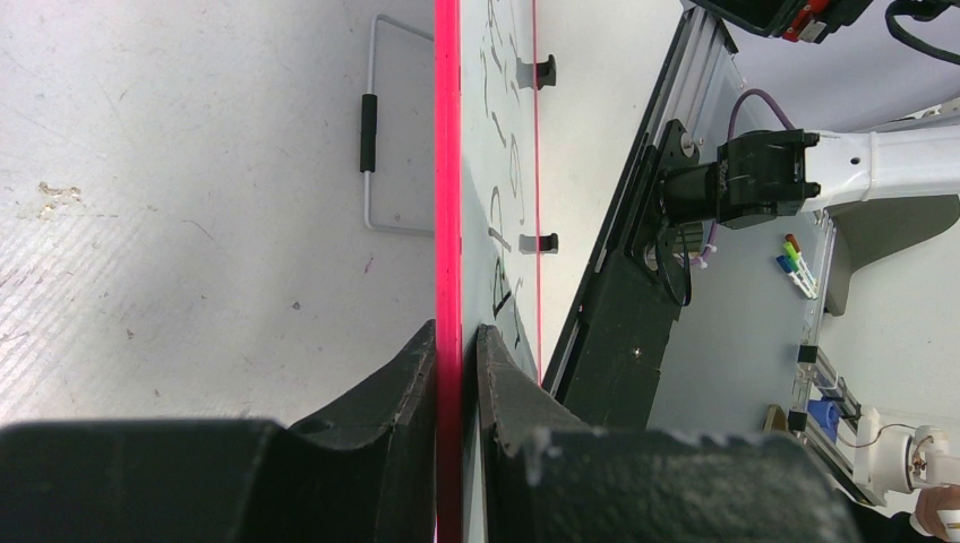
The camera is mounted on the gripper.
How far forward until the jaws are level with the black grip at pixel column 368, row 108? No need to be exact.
It's 22 centimetres.

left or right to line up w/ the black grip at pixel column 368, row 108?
Left, no doubt.

